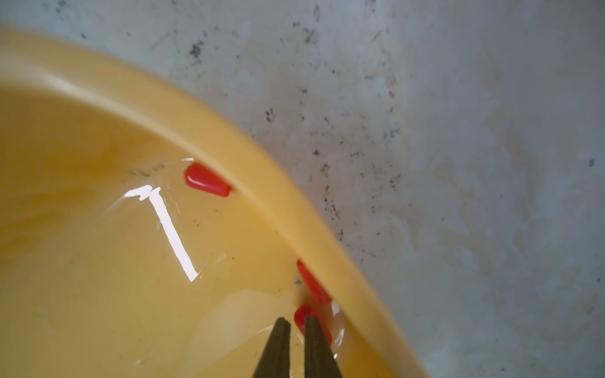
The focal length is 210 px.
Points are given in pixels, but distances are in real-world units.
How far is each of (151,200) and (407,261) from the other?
127 mm

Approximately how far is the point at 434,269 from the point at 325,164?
8.0 centimetres

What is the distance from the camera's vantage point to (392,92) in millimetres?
87

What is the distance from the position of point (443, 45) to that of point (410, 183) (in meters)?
0.05

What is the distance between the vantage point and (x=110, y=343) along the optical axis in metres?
0.12

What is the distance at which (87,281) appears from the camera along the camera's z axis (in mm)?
103

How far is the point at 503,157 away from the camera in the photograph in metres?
0.10

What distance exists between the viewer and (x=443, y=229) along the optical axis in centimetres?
10.6

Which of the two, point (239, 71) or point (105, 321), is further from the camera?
point (105, 321)

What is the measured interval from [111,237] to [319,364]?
0.10 m

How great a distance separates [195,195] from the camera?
3.76 inches

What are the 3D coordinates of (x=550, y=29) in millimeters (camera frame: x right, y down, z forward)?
(101, -64, 85)

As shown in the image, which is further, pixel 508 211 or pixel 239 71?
pixel 508 211

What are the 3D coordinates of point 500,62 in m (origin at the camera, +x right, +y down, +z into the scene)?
(0.083, -0.053, 0.087)

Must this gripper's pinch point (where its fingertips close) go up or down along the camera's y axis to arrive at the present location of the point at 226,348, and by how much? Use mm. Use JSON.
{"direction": "down", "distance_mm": 28}

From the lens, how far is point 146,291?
11.0 centimetres

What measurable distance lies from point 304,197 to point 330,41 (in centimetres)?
5.9

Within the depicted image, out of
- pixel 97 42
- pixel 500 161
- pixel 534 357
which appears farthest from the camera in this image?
pixel 534 357

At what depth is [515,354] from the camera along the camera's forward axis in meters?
0.14

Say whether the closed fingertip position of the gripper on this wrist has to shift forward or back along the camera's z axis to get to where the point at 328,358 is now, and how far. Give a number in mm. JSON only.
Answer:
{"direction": "back", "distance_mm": 26}

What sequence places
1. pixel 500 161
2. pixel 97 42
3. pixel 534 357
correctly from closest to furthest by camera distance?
pixel 97 42 → pixel 500 161 → pixel 534 357

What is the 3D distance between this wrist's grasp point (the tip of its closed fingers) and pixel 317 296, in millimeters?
18

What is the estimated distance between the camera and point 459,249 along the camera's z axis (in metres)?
0.11

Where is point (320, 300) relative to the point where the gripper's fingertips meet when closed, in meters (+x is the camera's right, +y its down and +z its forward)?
(0.011, -0.002, 0.016)

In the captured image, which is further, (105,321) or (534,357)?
(534,357)

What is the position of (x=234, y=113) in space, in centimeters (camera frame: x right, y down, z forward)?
(-2.5, -3.2, 8.5)

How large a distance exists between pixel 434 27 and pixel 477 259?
0.345 ft
